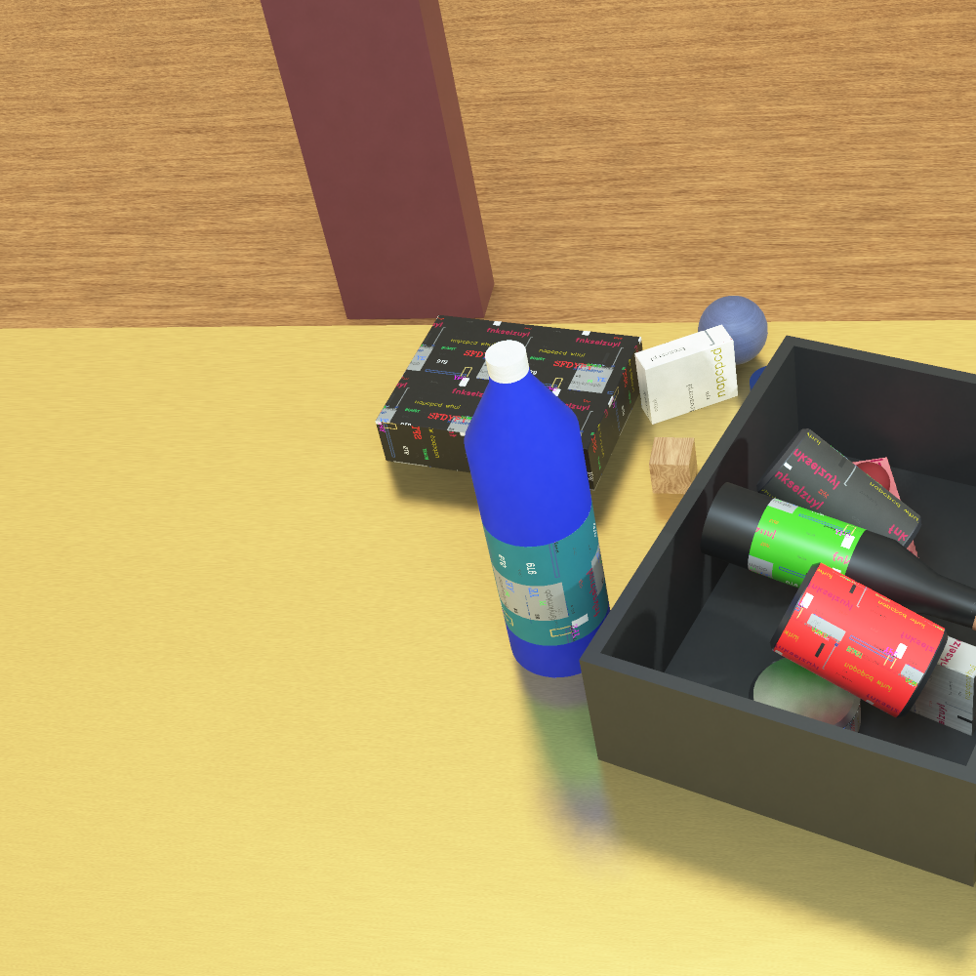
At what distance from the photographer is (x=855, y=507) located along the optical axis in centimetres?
139.3

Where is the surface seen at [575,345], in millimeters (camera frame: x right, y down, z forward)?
(84, -136, 1683)

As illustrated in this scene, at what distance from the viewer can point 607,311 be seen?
3.195m

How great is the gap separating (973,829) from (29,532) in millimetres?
936

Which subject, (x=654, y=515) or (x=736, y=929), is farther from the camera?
(x=654, y=515)

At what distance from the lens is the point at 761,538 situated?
4.442 ft

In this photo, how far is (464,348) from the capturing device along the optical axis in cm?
170.8

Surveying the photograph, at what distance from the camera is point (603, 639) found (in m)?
1.317

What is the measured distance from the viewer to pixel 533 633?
1.423 metres

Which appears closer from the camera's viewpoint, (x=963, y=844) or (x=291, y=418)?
(x=963, y=844)

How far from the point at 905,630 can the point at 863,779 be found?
11.1 centimetres

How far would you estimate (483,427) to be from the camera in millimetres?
1302

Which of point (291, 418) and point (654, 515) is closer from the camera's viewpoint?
point (654, 515)

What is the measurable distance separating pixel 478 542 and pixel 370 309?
5.715ft

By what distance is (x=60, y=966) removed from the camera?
132.7 centimetres

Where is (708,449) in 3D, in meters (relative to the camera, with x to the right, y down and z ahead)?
(0.203, -0.036, 1.626)

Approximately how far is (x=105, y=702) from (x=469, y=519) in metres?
0.361
